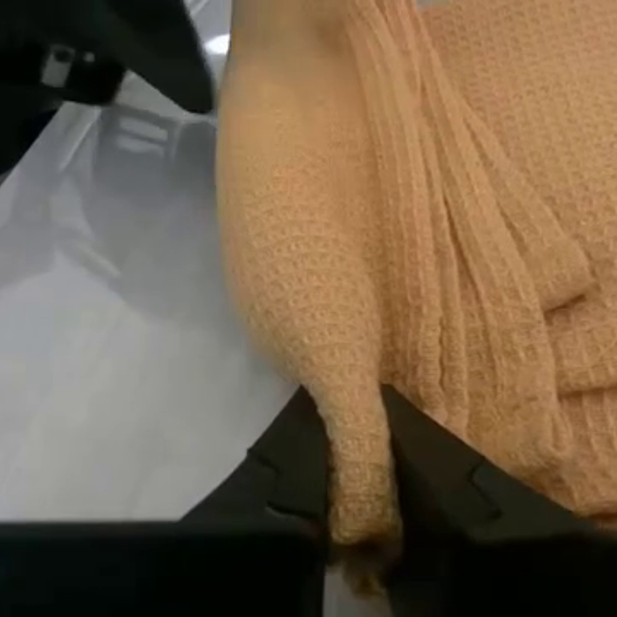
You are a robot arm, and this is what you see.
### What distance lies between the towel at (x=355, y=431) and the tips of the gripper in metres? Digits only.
0.025

